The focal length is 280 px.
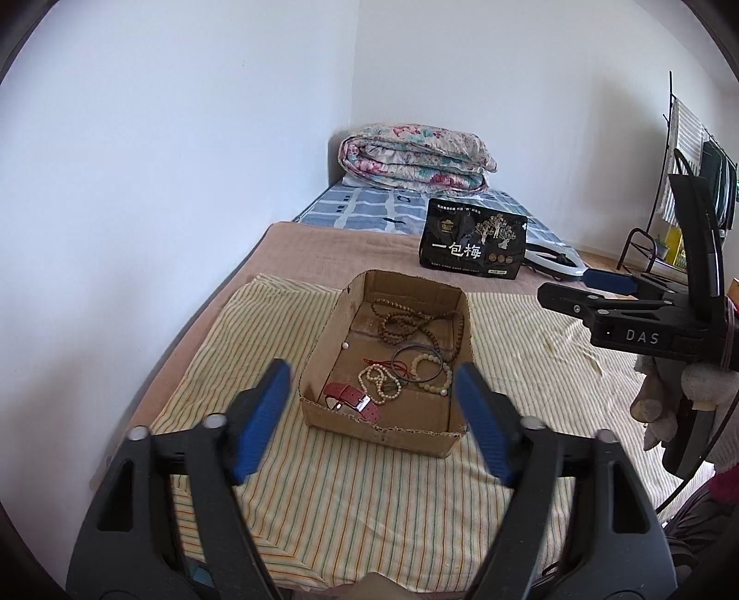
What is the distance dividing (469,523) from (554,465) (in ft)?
0.772

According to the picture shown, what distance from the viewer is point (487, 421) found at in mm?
83

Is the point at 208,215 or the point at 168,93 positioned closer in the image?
the point at 168,93

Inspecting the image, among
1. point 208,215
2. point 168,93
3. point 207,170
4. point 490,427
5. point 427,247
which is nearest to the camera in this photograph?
point 490,427

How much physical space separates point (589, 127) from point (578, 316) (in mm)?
2147

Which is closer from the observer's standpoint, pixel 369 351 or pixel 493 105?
pixel 369 351

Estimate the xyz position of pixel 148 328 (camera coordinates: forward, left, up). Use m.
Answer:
(0.318, 0.321, -0.053)

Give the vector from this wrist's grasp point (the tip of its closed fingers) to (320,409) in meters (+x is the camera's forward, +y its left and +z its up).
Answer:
(0.115, 0.046, -0.074)

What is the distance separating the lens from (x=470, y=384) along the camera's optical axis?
10.1cm

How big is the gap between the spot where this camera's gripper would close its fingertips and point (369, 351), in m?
0.264

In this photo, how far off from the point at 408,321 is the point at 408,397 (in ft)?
0.450

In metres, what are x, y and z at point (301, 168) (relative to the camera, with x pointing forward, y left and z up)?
(0.880, 0.232, 0.416)

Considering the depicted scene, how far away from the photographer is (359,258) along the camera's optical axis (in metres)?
0.632

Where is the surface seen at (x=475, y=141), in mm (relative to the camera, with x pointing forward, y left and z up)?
(1116, -480, 688)

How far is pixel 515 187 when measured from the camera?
1.645m

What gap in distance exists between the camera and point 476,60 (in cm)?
122.2

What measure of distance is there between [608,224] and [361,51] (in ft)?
7.171

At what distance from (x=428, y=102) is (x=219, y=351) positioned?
1721 millimetres

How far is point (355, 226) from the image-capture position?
2.692ft

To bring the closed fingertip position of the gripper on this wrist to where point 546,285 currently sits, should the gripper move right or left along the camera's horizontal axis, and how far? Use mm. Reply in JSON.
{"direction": "right", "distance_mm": 126}

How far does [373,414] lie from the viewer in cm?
26.2

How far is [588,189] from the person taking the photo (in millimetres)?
1534

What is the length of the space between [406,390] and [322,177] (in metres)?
1.056

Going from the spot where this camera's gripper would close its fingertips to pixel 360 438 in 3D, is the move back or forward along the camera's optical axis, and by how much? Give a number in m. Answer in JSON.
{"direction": "forward", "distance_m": 0.144}

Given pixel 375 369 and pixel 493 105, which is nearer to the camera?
pixel 375 369

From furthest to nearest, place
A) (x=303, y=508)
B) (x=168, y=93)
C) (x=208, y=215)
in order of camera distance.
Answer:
1. (x=208, y=215)
2. (x=168, y=93)
3. (x=303, y=508)

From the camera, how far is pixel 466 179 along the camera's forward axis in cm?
124.1
